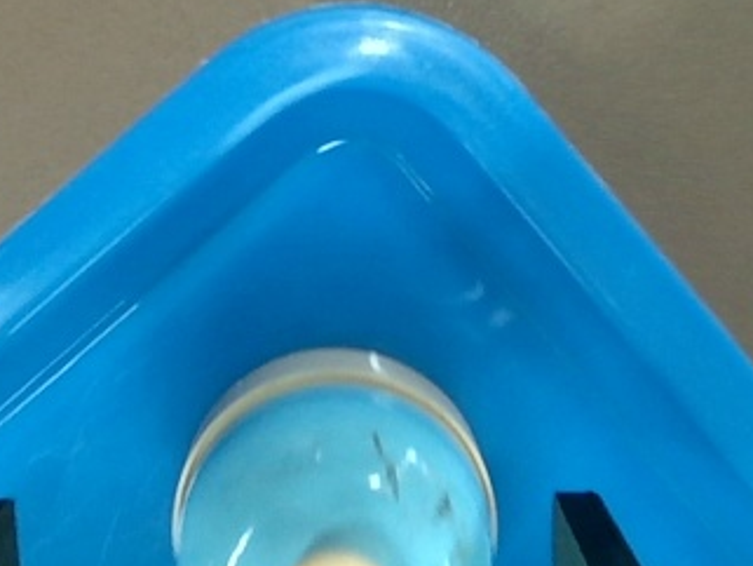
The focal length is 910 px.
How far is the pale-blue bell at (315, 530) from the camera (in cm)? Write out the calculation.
Real size ≈ 5.8 cm
Edges: (177, 530), (493, 530)
Size in pixels = 493 − 177 = 316 px
Depth = focal length × real size ÷ size in pixels = 910 × 5.8 ÷ 316 = 16.7 cm
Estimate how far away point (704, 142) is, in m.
0.186
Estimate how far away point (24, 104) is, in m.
0.184
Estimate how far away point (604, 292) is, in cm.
15.9
